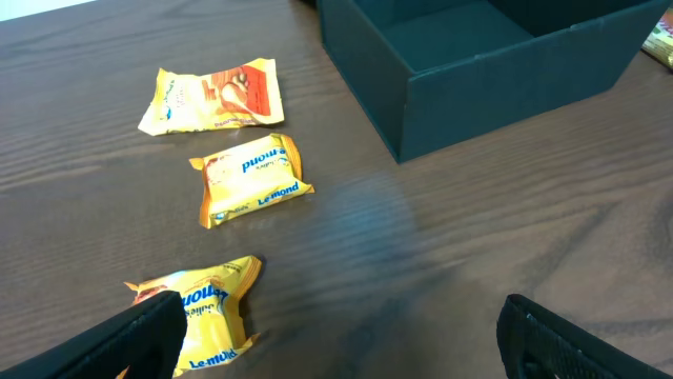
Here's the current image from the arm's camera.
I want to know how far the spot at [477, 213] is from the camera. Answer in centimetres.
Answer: 23.2 centimetres
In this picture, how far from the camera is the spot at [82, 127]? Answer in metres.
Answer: 0.317 metres
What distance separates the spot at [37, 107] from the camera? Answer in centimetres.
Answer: 34.2 centimetres
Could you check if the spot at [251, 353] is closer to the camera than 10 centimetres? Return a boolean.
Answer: False
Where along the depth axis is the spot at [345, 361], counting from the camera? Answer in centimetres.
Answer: 18.5 centimetres
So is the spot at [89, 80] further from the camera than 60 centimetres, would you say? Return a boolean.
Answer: False
